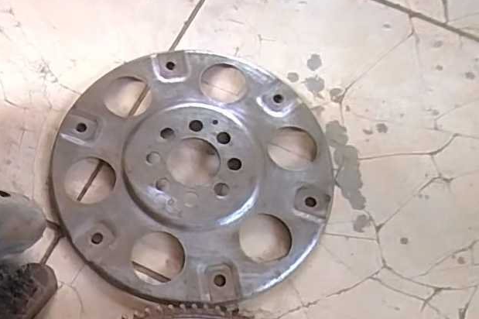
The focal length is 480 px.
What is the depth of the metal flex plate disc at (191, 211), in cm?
46.3
